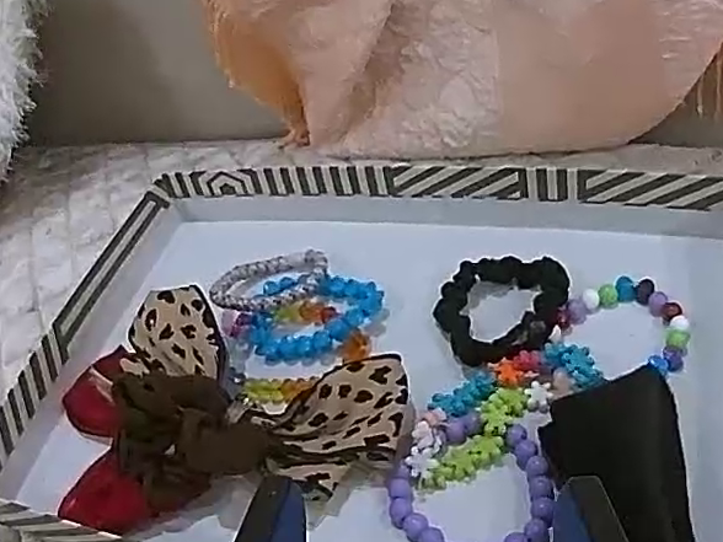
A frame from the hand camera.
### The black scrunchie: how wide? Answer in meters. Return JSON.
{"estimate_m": 0.062}

